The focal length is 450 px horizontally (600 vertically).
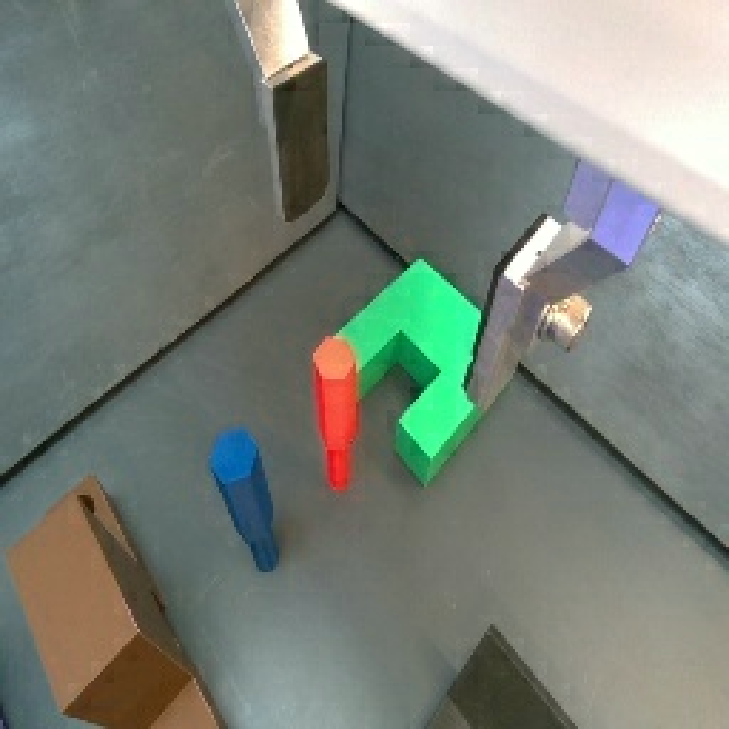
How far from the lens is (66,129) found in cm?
30.8

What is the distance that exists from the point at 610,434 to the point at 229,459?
0.262 meters

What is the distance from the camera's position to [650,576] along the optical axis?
0.917 feet

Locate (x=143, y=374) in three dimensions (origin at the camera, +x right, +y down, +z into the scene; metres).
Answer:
(-0.166, 0.004, 0.348)

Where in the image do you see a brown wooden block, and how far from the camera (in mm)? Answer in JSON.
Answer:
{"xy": [101, 613], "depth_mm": 171}

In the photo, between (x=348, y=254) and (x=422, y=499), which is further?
(x=348, y=254)

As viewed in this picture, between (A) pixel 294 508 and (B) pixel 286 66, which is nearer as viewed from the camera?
(B) pixel 286 66

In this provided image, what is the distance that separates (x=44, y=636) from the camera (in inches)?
6.61

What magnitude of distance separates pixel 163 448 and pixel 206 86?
0.714 feet

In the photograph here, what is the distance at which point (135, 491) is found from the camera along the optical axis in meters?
0.303

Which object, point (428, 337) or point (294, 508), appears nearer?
point (294, 508)

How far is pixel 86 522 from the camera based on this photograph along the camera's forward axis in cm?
18.8

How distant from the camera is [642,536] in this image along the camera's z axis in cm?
29.2

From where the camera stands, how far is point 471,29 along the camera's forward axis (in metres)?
0.071

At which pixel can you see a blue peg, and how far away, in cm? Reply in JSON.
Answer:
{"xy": [246, 499], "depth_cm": 21.1}

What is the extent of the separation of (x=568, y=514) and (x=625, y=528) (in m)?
0.037

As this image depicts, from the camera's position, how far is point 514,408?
33.7cm

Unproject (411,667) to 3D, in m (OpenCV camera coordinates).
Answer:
(0.032, 0.130, 0.255)

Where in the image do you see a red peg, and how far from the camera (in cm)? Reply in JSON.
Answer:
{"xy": [340, 414], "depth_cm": 24.3}

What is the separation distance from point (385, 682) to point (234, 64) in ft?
1.193
